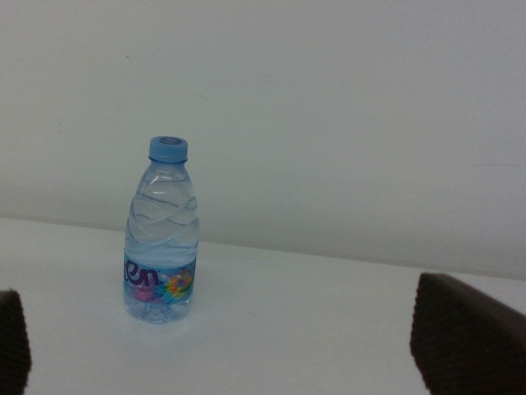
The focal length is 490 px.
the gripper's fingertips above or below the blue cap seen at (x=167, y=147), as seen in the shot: below
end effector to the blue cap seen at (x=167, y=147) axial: 28.4 cm
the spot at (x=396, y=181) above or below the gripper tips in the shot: above
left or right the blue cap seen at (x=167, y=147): left
